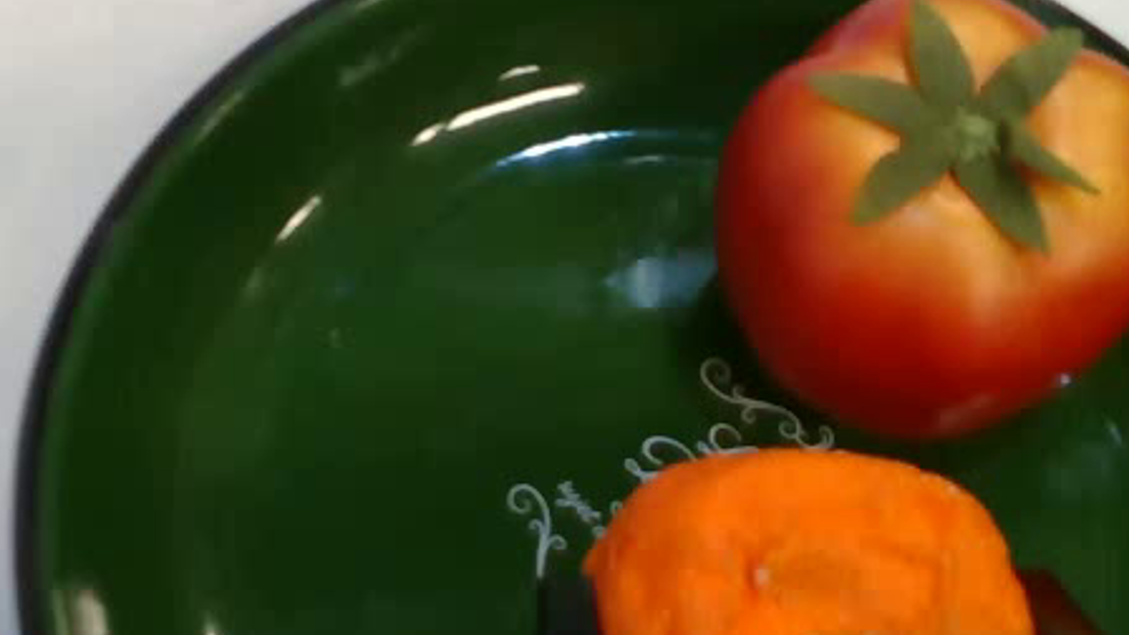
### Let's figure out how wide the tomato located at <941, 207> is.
Close to 7 cm.

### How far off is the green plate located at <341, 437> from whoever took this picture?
About 28 cm from the camera.

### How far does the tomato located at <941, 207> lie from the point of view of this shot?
Close to 23 cm.

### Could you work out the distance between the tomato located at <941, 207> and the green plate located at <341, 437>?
I'd say 11 cm.

